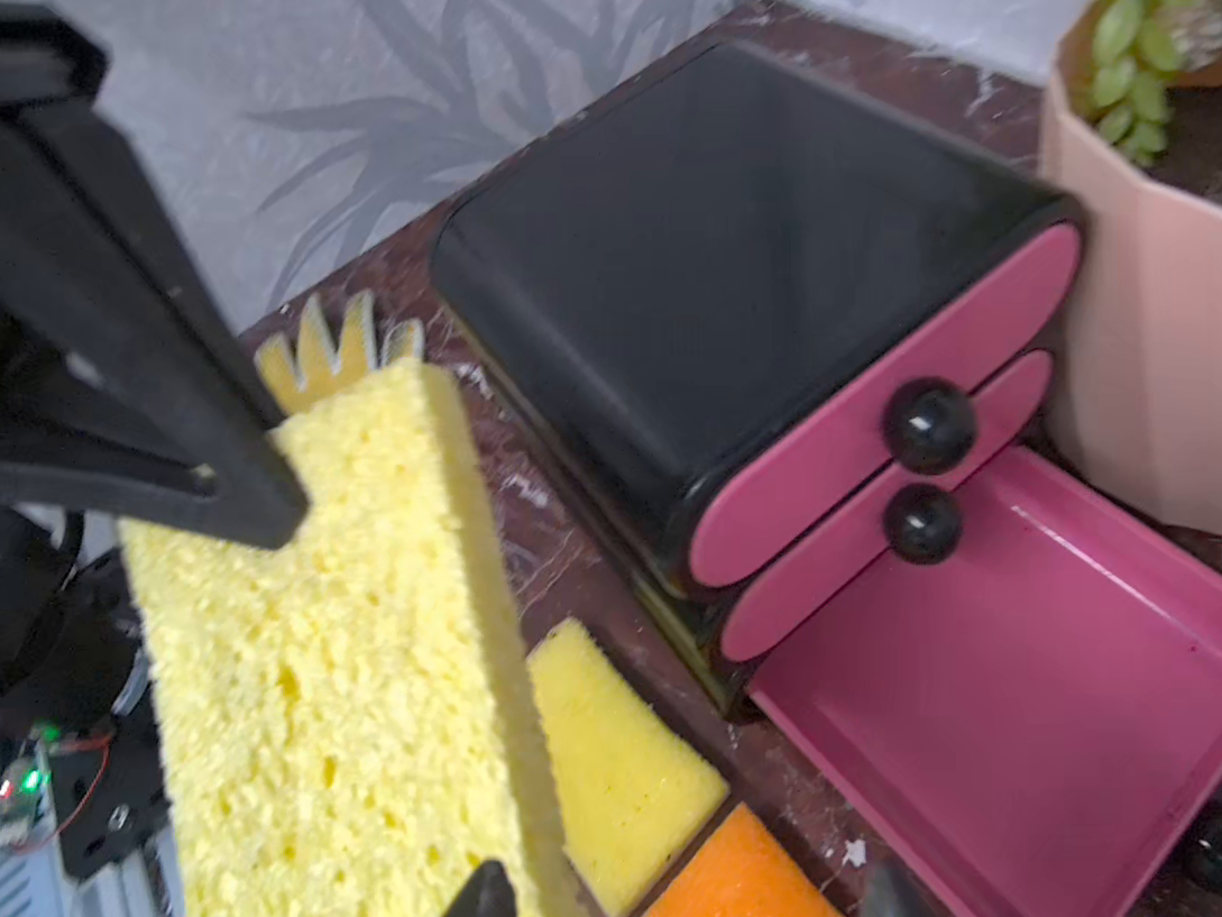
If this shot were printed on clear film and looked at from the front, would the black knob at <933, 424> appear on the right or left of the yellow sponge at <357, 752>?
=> Right
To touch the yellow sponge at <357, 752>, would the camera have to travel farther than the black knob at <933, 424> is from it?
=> No
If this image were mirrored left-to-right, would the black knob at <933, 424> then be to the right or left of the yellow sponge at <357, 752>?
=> Left
